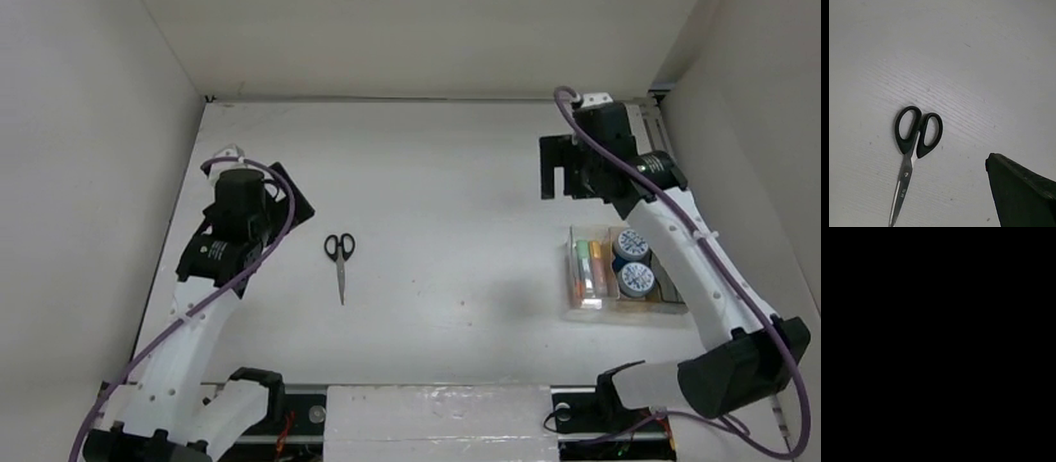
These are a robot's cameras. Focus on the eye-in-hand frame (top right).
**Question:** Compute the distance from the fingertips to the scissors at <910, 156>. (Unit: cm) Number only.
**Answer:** 20.3

